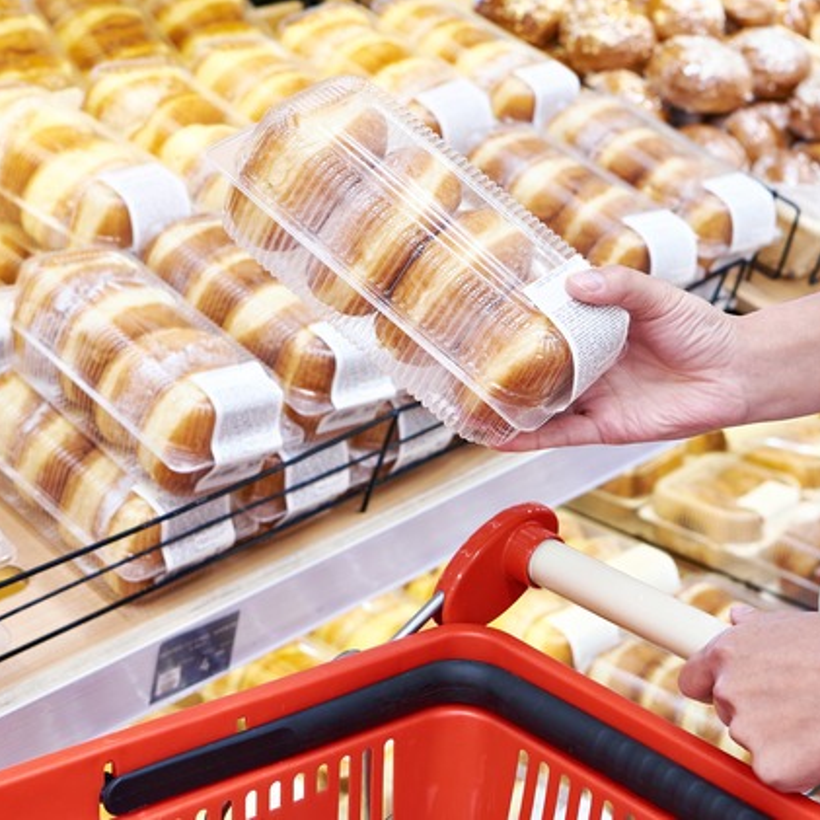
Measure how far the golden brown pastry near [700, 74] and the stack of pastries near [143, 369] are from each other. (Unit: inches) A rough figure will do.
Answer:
31 inches
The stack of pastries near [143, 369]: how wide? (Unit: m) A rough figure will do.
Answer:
0.09 metres
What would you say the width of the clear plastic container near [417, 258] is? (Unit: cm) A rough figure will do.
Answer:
11 centimetres
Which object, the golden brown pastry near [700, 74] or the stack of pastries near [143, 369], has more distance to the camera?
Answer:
The golden brown pastry
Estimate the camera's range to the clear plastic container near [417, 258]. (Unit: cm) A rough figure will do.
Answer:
128 centimetres
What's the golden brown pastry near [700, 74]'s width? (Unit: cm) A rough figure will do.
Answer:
9 centimetres
